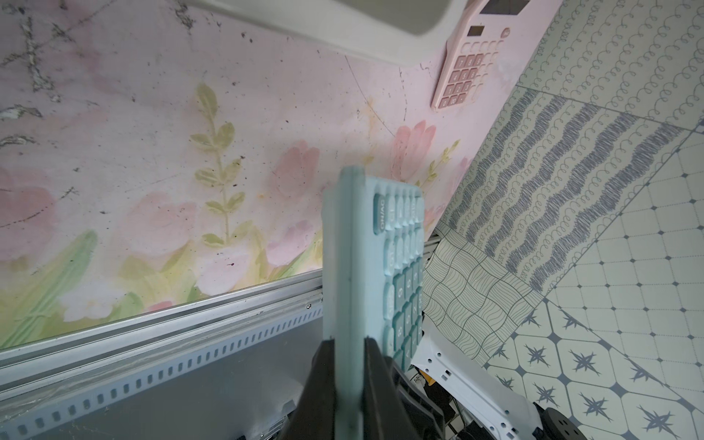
So how much further back is the surface at <307, 164> than the surface at <83, 29>, then? I need it in centimeters. Reply in plain English.
By about 14.8 centimetres.
Guess how far the surface at <597, 255> is from the lens. I need it in centimeters. Reply in plain English.
Around 48.6 centimetres.
From this vantage point, how far off is the surface at <220, 181>? I need it in centimeters. Reply in plain English.
23.9 centimetres from the camera.
Between the surface at <83, 29> and the surface at <443, 193>, what's the distance? I need it in centimeters. Reply in plain English.
approx 57.2 centimetres
Estimate how far from the lens the surface at <96, 418> is. I need it in centimeters. Reply in plain English.
Approximately 29.3 centimetres.
Which of the surface at <443, 193> and the surface at <472, 356> is at the greater distance from the camera? Reply in plain English.
It would be the surface at <472, 356>.
